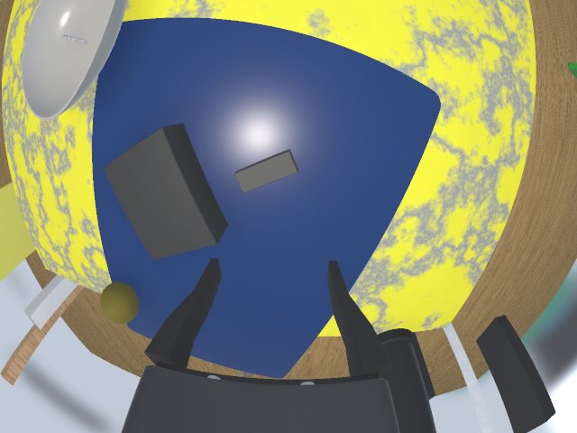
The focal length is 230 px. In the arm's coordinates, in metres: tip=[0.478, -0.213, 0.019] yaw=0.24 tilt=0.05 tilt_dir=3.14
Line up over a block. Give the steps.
Block: at (266, 170)
Spot straight below the gripper: (283, 210)
Error right in the picture ≈ -0.014 m
Error up in the picture ≈ 0.043 m
Picture right, in the arm's axes = (cos(yaw), sin(yaw)) = (cos(0.24), sin(0.24)) = (0.971, 0.238)
Picture up, in the arm's axes = (-sin(yaw), cos(yaw)) = (-0.238, 0.971)
Move = error right × picture right + error up × picture up = -0.014 × (0.971, 0.238) + 0.043 × (-0.238, 0.971) = (-0.024, 0.038) m
New position = tip + move = (0.478, -0.213) + (-0.024, 0.038) = (0.454, -0.175) m
Distance to move = √((-0.024)² + 0.038²) = 0.045 m
Lined up before moving (within 0.02 m)? 0.045 ≥ 0.02, so no
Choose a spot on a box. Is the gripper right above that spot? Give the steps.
Box: at (167, 194)
Spot straight below the gripper: (283, 210)
Error right in the picture ≈ -0.099 m
Error up in the picture ≈ 0.030 m
Picture right, in the arm's axes = (cos(yaw), sin(yaw)) = (cos(0.24), sin(0.24)) = (0.971, 0.238)
Picture up, in the arm's axes = (-sin(yaw), cos(yaw)) = (-0.238, 0.971)
Move = error right × picture right + error up × picture up = -0.099 × (0.971, 0.238) + 0.030 × (-0.238, 0.971) = (-0.103, 0.006) m
New position = tip + move = (0.478, -0.213) + (-0.103, 0.006) = (0.375, -0.207) m
Distance to move = √((-0.103)² + 0.006²) = 0.103 m
Lined up (within 0.02 m)? 0.103 ≥ 0.02, so no
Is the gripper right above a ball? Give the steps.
Ball: at (119, 302)
Spot straight below the gripper: (283, 210)
Error right in the picture ≈ -0.237 m
Error up in the picture ≈ -0.129 m
Picture right, in the arm's axes = (cos(yaw), sin(yaw)) = (cos(0.24), sin(0.24)) = (0.971, 0.238)
Picture up, in the arm's axes = (-sin(yaw), cos(yaw)) = (-0.238, 0.971)
Move = error right × picture right + error up × picture up = -0.237 × (0.971, 0.238) + (-0.129) × (-0.238, 0.971) = (-0.199, -0.182) m
New position = tip + move = (0.478, -0.213) + (-0.199, -0.182) = (0.279, -0.395) m
Distance to move = √((-0.199)² + (-0.182)²) = 0.270 m
Lined up (within 0.02 m)? 0.270 ≥ 0.02, so no
